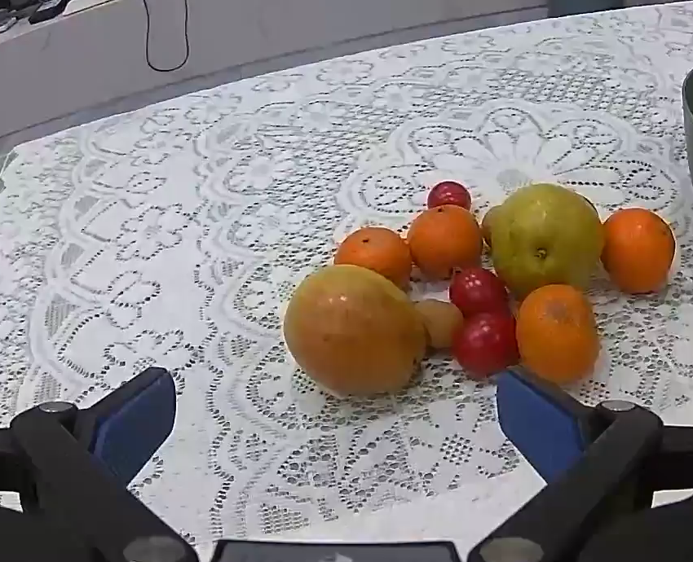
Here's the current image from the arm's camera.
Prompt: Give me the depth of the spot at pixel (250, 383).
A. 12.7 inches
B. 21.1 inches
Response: A

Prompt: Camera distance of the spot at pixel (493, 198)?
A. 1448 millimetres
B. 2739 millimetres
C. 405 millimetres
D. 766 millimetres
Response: C

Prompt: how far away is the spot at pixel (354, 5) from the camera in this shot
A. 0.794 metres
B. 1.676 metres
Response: B

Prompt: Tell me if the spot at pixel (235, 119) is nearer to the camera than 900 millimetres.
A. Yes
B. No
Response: A

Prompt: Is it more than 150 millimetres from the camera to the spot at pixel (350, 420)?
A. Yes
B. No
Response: A

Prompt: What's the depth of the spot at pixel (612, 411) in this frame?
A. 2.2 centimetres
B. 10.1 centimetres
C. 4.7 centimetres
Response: B

